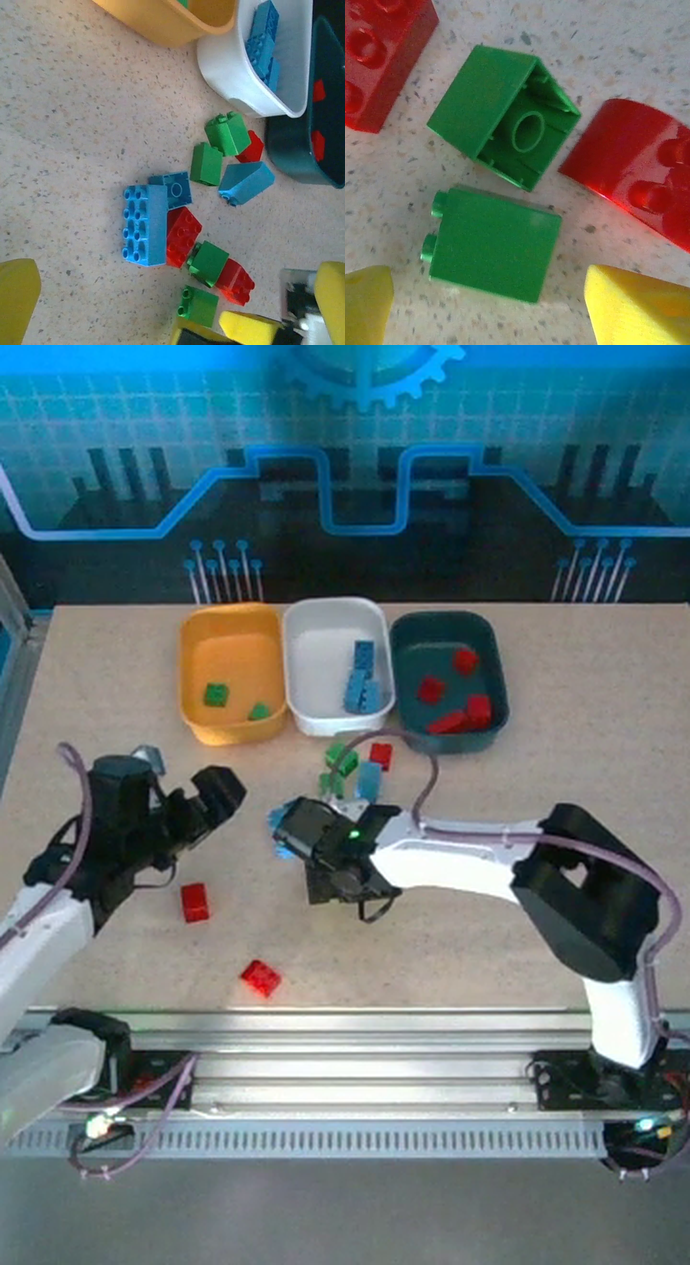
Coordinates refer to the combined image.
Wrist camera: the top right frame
> For the TCP to reach the green brick at pixel (494,245), what translation is needed in the TCP frame (cm)?
Right: 0.2 cm, up: 1.1 cm and forward: 0.5 cm.
